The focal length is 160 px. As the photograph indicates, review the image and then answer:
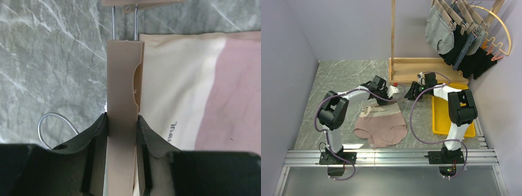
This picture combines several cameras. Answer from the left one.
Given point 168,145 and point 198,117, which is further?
point 198,117

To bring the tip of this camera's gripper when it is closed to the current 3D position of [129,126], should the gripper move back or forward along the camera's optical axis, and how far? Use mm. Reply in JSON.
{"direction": "back", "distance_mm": 18}

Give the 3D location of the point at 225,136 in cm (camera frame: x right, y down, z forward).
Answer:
(10.3, 4.1, 17.1)

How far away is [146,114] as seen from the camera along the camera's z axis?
171 mm

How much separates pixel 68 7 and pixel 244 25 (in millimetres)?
166

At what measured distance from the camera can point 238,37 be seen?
0.487 feet

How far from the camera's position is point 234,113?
0.541 feet

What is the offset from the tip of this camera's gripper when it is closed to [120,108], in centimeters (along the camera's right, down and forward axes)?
(-0.2, -1.0, -2.1)

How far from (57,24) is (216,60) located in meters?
0.160

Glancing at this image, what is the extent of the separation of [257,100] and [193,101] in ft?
0.211

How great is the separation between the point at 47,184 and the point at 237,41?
0.181m

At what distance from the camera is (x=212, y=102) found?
0.163 metres

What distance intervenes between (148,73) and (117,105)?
0.175ft

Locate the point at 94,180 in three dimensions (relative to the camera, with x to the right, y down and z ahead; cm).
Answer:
(-1.8, 4.1, 8.0)

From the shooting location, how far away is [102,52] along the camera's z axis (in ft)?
0.520

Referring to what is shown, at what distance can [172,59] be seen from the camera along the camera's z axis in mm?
156

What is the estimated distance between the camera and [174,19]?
14.8 centimetres

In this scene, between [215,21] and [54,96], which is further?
[54,96]

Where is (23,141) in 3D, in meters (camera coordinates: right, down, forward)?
(-0.126, 0.050, 0.187)

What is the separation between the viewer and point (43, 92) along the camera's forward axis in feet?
0.562

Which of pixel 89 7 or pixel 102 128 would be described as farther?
pixel 89 7

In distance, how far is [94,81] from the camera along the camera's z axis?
0.166 meters

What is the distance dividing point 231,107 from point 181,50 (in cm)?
7.9

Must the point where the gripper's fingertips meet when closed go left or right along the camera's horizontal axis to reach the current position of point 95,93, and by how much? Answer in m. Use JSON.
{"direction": "left", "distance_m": 0.030}

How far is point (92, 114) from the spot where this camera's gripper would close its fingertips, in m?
0.043

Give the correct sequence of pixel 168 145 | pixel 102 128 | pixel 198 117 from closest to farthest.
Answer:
pixel 168 145 → pixel 102 128 → pixel 198 117

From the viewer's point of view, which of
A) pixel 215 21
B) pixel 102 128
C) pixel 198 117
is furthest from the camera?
pixel 198 117
